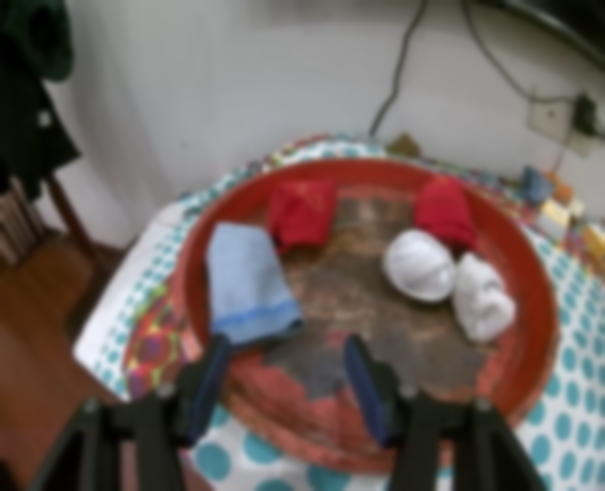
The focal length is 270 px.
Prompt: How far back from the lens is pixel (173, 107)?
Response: 20.8 in from the camera.

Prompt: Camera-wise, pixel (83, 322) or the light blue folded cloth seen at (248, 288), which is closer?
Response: The light blue folded cloth seen at (248, 288), by the look of it.

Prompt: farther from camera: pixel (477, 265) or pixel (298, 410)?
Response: That's pixel (477, 265).

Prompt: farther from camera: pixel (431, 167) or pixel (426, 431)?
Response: Pixel (431, 167), it's more distant.

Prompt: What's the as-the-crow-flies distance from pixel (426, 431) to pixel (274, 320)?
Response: roughly 4.9 in

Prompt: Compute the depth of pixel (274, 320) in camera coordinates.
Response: Somewhere near 6.6 in.

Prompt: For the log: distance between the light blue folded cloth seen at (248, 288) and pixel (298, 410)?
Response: About 3.4 in.

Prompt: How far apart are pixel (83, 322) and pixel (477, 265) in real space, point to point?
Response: About 23.0 in, straight-line.

